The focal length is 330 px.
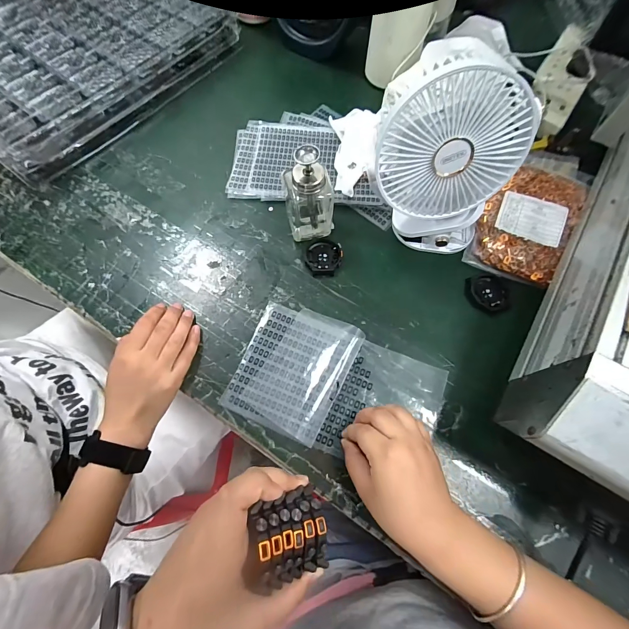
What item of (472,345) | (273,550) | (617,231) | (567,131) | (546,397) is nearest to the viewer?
(273,550)

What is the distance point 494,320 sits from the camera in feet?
1.33

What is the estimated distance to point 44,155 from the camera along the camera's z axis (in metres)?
0.46

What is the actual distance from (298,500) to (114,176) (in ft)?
1.66

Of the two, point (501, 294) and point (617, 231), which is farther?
point (501, 294)

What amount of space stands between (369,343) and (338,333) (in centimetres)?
3.9

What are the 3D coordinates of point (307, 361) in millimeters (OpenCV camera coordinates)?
(-8, 54, 383)

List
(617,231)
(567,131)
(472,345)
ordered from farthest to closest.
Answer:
(567,131) → (472,345) → (617,231)

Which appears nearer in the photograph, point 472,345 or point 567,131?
point 472,345

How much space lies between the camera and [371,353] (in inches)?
15.18

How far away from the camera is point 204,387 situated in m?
0.37

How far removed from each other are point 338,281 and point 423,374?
0.15 metres

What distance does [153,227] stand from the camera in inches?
17.84

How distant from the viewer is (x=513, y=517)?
12.81 inches

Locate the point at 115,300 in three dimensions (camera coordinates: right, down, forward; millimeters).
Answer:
(-251, -18, 412)

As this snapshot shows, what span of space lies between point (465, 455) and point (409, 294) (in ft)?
0.64

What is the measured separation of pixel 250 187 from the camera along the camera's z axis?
1.539ft

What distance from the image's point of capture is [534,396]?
0.919 feet

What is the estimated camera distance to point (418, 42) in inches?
19.51

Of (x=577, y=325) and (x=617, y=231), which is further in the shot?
(x=617, y=231)

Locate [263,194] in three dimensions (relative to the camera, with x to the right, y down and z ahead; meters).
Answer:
(-0.072, -0.170, 0.465)

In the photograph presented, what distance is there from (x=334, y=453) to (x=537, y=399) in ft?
0.64

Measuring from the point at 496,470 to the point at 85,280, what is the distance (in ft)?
1.74
